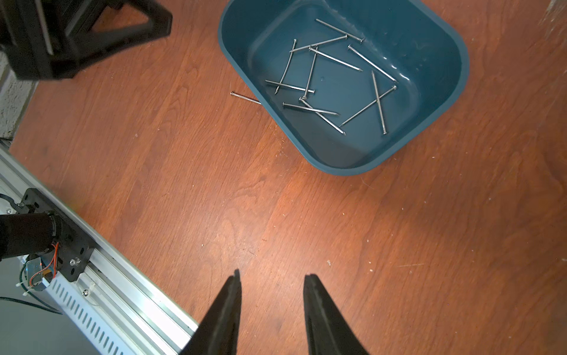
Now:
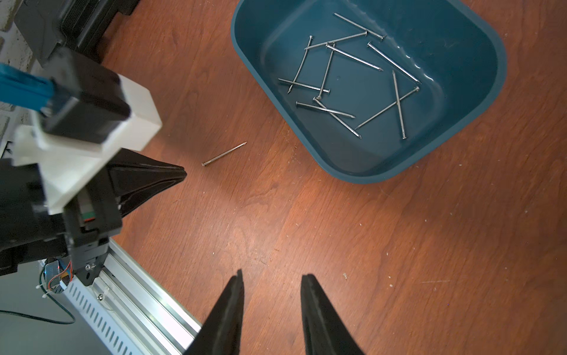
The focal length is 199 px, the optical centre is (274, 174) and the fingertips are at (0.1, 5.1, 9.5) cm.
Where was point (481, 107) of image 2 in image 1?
[448, 103]
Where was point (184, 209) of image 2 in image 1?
[173, 202]
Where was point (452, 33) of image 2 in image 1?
[422, 36]
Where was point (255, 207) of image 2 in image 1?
[243, 199]
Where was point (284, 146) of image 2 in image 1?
[272, 140]
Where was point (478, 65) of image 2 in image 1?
[445, 65]
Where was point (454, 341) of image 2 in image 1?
[428, 320]
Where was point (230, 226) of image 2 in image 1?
[219, 218]
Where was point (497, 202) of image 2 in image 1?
[465, 190]
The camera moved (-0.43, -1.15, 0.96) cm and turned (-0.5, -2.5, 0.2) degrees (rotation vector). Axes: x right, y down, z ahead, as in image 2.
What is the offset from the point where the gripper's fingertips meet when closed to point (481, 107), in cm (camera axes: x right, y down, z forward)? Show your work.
In image 1: (448, 103)
Lens distortion: small
With the camera's turn undone = (448, 103) rotated by (0.5, 2.5, -0.2) degrees = (464, 97)
Shift in x = 464 - 481 = -17 px
Pixels from centre = 464 - 274 = 190 px
Depth = (focal length * move right - pixels from centre * move ahead) / shift = (199 * (-0.43) - 190 * 0.96) / (-17) = (-85.57 - 182.4) / (-17) = -267.97 / (-17) = 15.8 cm
Right of the camera: about 16.5 cm
Down from the camera: about -5.0 cm
Offset = (right, down, depth) - fingertips = (16.5, -5.0, 15.8) - (0.1, 5.1, 9.5) = (16.4, -10.1, 6.3) cm
Between the fingers? no
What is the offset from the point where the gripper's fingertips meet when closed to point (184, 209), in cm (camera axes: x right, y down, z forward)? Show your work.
In image 1: (173, 202)
Lens distortion: small
With the camera's turn undone = (173, 202) rotated by (0.5, 2.5, -0.2) degrees = (184, 200)
Shift in y = 200 - 209 = -9 px, too small to triangulate
Estimated depth: about 29.7 cm
Right of the camera: about -13.4 cm
Down from the camera: about 4.8 cm
Offset = (right, down, depth) - fingertips = (-13.4, 4.8, 29.7) - (0.1, 5.1, 9.5) = (-13.5, -0.3, 20.2) cm
Between the fingers? no
